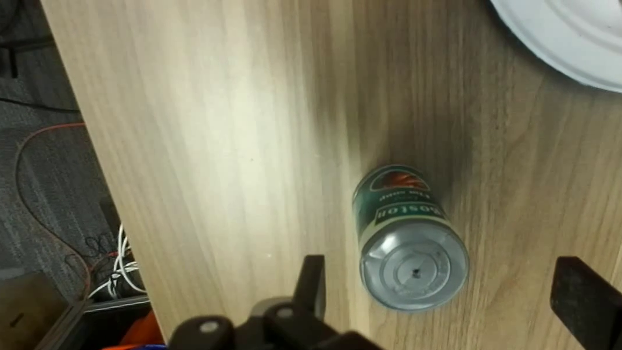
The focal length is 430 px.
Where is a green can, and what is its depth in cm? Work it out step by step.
Position in the image: (412, 238)
Endpoints: (359, 267), (445, 214)
Apparent span = √((445 − 359)² + (267 − 214)²) = 101 px
Actual span ≈ 4.1 cm
Depth = focal length × actual span ÷ apparent span = 430 × 4.1 ÷ 101 = 17.5 cm
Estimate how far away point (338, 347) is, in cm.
9.3
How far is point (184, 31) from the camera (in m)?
0.186
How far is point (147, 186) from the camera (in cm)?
21.9
